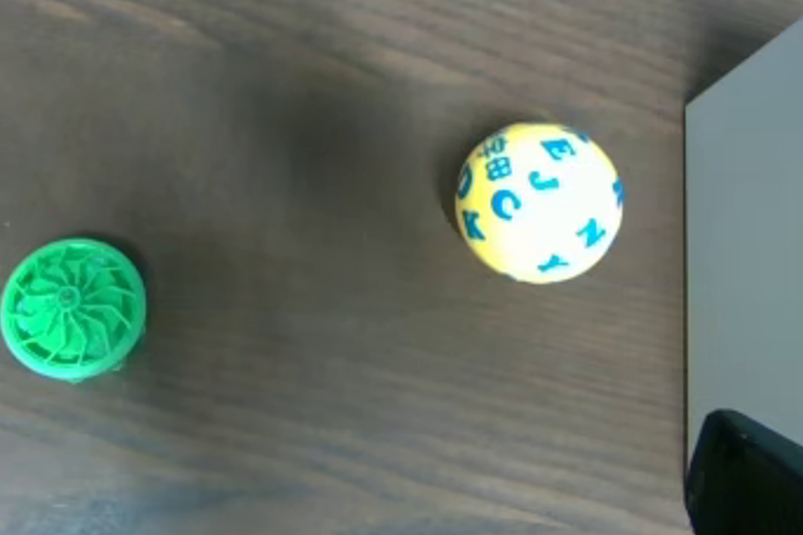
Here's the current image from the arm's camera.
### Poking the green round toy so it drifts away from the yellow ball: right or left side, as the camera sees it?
Right.

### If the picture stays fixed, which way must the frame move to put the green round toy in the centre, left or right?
Left.

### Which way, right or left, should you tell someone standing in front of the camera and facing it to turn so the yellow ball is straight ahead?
Left.

